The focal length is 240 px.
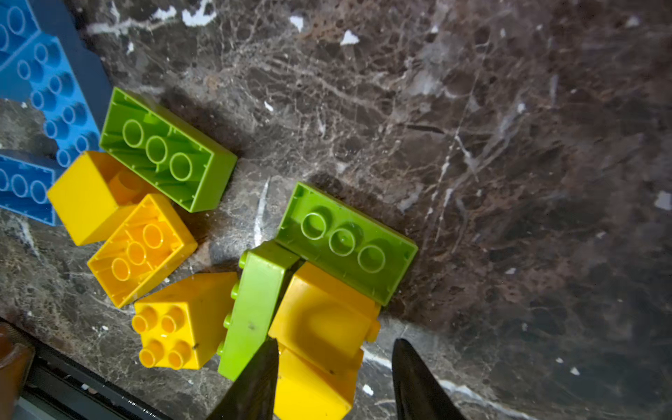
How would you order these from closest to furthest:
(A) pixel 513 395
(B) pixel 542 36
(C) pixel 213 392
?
1. (B) pixel 542 36
2. (A) pixel 513 395
3. (C) pixel 213 392

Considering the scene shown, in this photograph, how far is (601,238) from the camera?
10.3 centimetres

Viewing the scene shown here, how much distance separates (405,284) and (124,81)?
0.199 metres

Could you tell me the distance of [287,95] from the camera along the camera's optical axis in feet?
0.405

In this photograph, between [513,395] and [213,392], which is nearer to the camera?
[513,395]

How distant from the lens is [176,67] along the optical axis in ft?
0.441

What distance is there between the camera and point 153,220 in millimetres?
130

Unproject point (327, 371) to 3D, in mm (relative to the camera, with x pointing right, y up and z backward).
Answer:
(-3, -65, -105)

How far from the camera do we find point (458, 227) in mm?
115

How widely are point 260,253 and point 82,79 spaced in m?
0.139

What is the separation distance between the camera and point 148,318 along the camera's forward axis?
0.110m

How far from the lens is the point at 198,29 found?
129 millimetres

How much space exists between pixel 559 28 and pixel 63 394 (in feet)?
1.285

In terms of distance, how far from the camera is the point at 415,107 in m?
0.111

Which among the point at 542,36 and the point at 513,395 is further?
the point at 513,395

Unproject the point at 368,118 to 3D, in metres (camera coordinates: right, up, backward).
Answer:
(0.017, 0.045, -0.117)

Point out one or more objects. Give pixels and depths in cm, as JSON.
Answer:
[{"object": "yellow brick", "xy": [319, 327], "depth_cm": 10.3}]

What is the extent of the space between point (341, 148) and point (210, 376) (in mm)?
165
